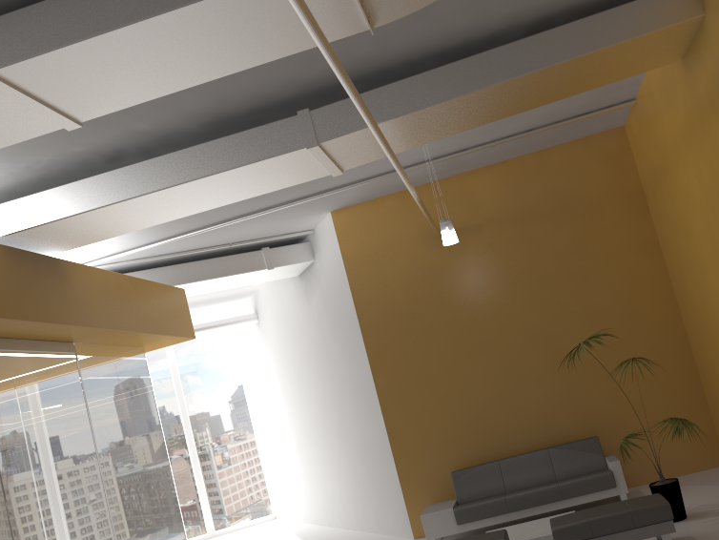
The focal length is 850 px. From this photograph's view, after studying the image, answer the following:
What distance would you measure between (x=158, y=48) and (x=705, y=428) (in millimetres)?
8310

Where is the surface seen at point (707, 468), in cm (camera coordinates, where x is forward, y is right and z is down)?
(1029, 432, 247)

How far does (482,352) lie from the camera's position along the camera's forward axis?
11.0 m

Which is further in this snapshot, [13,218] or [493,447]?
[493,447]

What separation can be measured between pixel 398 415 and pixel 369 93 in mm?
5251

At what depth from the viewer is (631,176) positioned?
10.9 meters

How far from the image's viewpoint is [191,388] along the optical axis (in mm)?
18402

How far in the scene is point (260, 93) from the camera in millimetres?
7078

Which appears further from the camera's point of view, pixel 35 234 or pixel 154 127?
pixel 35 234

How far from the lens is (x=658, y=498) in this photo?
712 cm

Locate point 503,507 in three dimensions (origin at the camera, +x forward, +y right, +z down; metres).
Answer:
(9.65, 1.67, 2.75)

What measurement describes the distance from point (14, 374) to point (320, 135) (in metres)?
3.74

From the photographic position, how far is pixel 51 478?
8158 mm

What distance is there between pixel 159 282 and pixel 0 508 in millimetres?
4901

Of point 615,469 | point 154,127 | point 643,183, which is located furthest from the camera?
point 643,183

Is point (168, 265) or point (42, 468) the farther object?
point (168, 265)

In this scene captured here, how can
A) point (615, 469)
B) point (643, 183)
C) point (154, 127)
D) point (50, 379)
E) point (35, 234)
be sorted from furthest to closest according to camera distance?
point (643, 183) → point (615, 469) → point (50, 379) → point (35, 234) → point (154, 127)

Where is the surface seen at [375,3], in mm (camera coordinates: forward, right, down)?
(5152, 96, -1599)

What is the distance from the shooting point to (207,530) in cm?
1778

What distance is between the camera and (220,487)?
18095 millimetres

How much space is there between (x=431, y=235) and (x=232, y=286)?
11.3ft

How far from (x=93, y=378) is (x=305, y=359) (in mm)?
4957

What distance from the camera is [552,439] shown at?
10.7 metres
